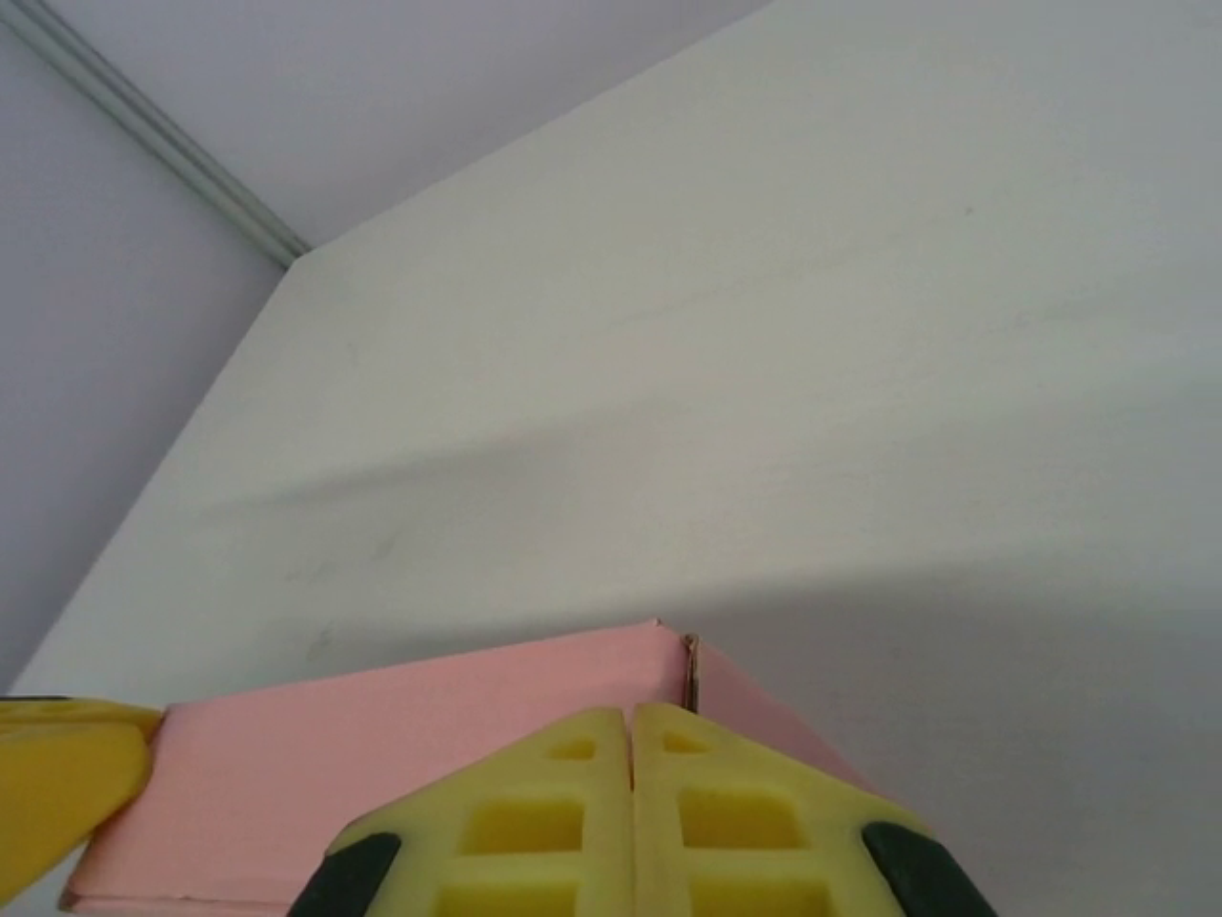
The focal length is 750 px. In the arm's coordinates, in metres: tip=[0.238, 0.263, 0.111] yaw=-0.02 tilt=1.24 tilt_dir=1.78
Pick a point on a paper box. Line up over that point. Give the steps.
Paper box: pixel (260, 772)
Going straight down, the gripper lands at: (893, 891)
Gap right in the image ≈ -0.092 m
Gap up in the image ≈ 0.015 m
Image right, in the arm's axes = (cos(yaw), sin(yaw)) = (cos(-0.02), sin(-0.02)) = (1.000, -0.020)
Image up, in the arm's axes = (-sin(yaw), cos(yaw)) = (0.020, 1.000)
Move = gap right × image right + gap up × image up = -0.092 × (1.000, -0.020) + 0.015 × (0.020, 1.000) = (-0.092, 0.017) m
New position = tip + move = (0.238, 0.263) + (-0.092, 0.017) = (0.146, 0.280) m
Length of the move = √((-0.092)² + 0.017²) = 0.094 m
Lined up before moving (within 0.02 m)? 0.094 ≥ 0.02, so no
